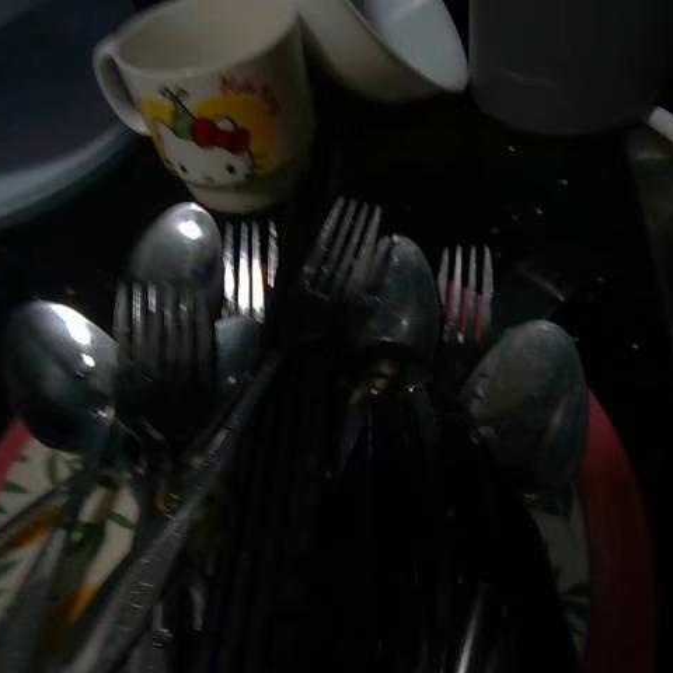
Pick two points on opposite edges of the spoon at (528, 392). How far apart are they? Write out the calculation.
Actual size ~ 5.1 cm
Edge pixels: (500, 339), (572, 475)
Size in the image = sqrt((572 - 500)**2 + (475 - 339)**2) = 154 px
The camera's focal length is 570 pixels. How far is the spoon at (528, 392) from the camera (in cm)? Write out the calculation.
Distance = focal length * actual size / size in the image = 570 * 5.1 / 154 = 18.9 cm
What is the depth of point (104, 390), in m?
0.201
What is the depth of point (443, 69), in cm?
33.2
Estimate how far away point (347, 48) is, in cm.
27.1
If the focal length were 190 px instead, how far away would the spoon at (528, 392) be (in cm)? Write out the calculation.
Distance = focal length * actual size / size in the image = 190 * 5.1 / 154 = 6.3 cm
